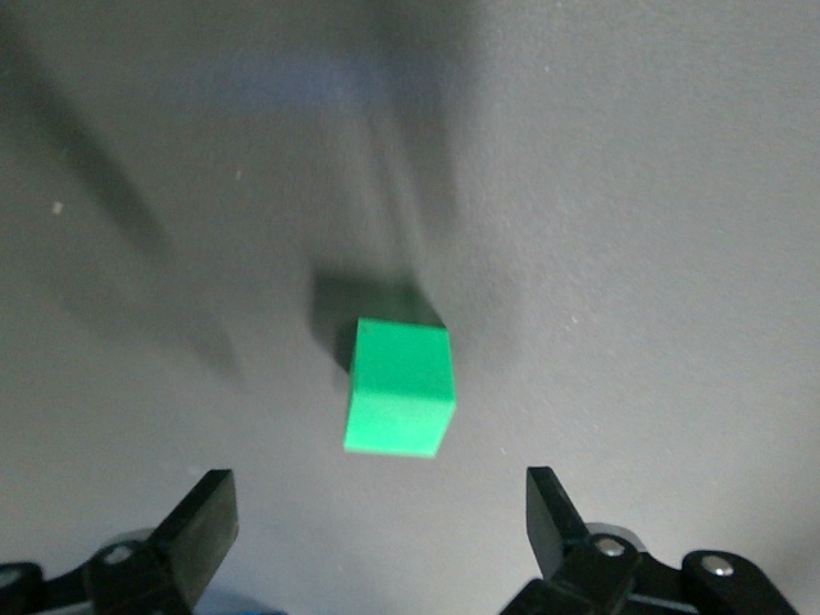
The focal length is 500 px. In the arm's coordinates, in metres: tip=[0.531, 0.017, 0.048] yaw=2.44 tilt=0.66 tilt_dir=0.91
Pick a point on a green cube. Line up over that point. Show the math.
Green cube: at (402, 383)
Going straight down, the gripper lands at: (383, 439)
Gap right in the image ≈ 0.009 m
Gap up in the image ≈ 0.026 m
Image right, in the arm's axes = (cos(yaw), sin(yaw)) = (cos(2.44), sin(2.44)) = (-0.764, 0.645)
Image up, in the arm's axes = (-sin(yaw), cos(yaw)) = (-0.645, -0.764)
Move = gap right × image right + gap up × image up = 0.009 × (-0.764, 0.645) + 0.026 × (-0.645, -0.764) = (-0.024, -0.014) m
Target = tip + move = (0.531, 0.017) + (-0.024, -0.014) = (0.507, 0.003) m
Distance to move = √((-0.024)² + (-0.014)²) = 0.028 m
Lined up to begin with (within 0.02 m)? 0.028 ≥ 0.02, so no
